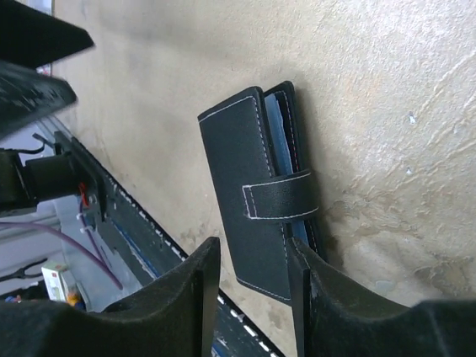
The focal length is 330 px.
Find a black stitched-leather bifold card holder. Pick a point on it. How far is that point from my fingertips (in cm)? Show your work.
Where the fingertips would meet: at (253, 241), depth: about 15.0 cm
Black stitched-leather bifold card holder: at (251, 132), depth: about 15.7 cm
Forward = object depth - fingertip depth = 15.7 - 15.0 = 0.7 cm
Right of the fingertips: about -0.1 cm
Down from the fingertips: about -5.1 cm
Straight-line distance = sqrt(forward^2 + right^2 + down^2) = sqrt(0.7^2 + (-0.1)^2 + (-5.1)^2) = 5.1 cm
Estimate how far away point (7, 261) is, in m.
1.02
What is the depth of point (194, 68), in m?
0.22
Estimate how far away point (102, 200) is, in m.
0.45
